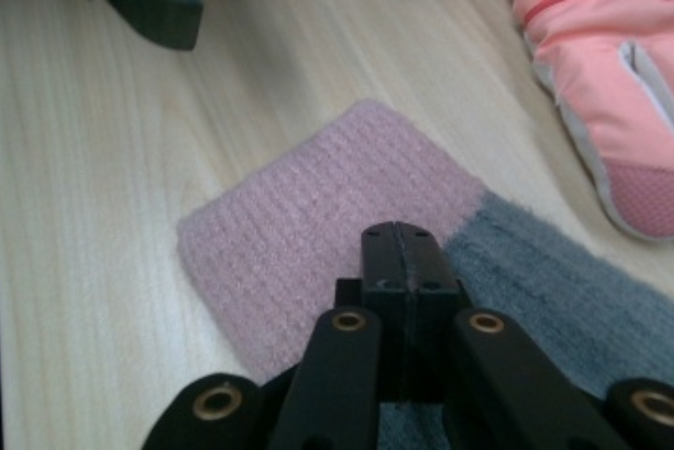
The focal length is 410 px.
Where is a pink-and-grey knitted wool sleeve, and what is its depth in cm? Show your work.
Location: (332, 225)
Opposite edges: (211, 312), (427, 138)
Apparent size = √((427 - 211)² + (312 - 138)²) = 277 px
Actual size ≈ 9.1 cm
Distance = focal length × actual size / apparent size = 410 × 9.1 / 277 = 13.5 cm
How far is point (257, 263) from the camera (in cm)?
12.9
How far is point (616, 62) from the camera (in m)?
0.118
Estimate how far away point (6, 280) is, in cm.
13.5
